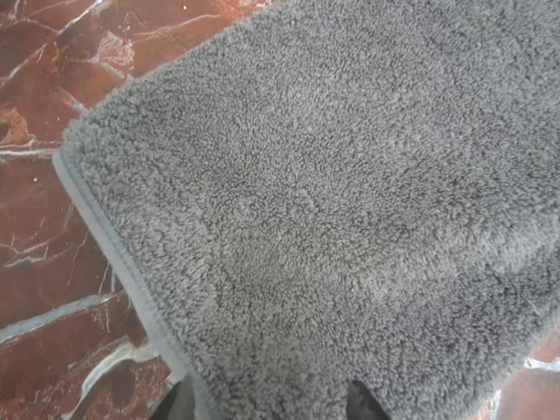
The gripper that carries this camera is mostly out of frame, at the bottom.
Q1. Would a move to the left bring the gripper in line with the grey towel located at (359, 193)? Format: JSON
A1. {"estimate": false}

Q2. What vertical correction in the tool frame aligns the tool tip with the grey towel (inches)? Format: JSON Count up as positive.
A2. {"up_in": 1.2}

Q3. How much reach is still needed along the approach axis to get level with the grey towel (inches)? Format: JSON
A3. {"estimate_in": 2.9}

